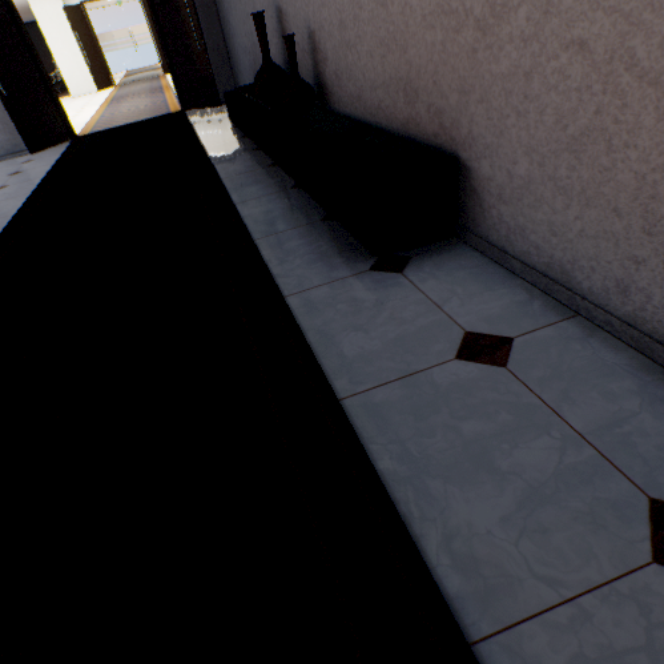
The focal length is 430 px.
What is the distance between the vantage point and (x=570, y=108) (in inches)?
55.2

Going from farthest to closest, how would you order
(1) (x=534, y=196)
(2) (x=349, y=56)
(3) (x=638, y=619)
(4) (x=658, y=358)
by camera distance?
(2) (x=349, y=56), (1) (x=534, y=196), (4) (x=658, y=358), (3) (x=638, y=619)

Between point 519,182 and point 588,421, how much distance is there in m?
0.95

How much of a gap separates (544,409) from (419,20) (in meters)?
1.78

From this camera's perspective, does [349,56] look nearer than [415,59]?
No

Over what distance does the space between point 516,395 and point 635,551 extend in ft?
1.61

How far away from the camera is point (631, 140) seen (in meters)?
1.25

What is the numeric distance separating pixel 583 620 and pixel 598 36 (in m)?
1.46

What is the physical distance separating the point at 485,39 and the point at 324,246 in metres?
1.11

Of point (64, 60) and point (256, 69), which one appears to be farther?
point (64, 60)

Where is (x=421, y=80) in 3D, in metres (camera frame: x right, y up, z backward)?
(0.42, 1.19, -2.13)

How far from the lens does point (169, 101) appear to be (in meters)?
9.15

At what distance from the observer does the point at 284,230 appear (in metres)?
2.63

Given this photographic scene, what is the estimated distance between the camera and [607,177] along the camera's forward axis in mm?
1347

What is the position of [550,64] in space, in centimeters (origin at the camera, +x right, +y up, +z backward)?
(68, 83, -142)

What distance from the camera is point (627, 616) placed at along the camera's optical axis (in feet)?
2.71

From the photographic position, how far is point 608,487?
3.42 ft

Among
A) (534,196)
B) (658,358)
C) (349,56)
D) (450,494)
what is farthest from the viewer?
(349,56)

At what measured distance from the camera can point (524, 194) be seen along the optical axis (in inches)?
66.7

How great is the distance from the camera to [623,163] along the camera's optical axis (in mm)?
1287

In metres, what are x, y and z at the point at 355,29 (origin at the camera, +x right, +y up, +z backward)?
(0.13, 1.75, -2.61)

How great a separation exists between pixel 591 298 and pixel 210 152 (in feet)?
14.0

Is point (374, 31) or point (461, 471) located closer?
point (461, 471)
